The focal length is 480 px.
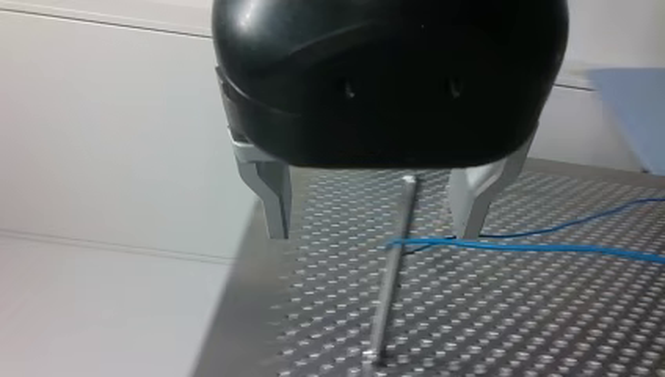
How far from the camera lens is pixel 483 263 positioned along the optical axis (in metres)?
0.503

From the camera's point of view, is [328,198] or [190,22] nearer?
[328,198]

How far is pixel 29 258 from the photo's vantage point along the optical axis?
142.4 centimetres

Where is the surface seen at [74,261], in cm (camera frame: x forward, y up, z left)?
(143.7, -17.4, 79.1)

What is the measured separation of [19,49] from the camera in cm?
117.0

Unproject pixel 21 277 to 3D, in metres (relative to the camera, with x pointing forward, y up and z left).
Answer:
(1.354, -0.209, 0.898)

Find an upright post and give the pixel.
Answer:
(386, 299)

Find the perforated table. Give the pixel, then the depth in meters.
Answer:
[548,336], 0.416 meters

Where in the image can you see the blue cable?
(541,250)

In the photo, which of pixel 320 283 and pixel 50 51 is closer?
pixel 320 283

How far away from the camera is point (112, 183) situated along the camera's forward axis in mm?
1366

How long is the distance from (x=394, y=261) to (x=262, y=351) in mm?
126

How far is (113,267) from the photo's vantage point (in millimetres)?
1438

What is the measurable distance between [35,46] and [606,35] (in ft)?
4.628

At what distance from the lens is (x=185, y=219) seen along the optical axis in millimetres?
1427

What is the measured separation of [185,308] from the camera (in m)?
1.336

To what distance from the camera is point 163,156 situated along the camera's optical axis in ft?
4.305

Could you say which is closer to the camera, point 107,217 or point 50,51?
point 50,51

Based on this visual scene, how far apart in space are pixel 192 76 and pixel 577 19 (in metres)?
0.964

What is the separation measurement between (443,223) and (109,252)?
1.260m
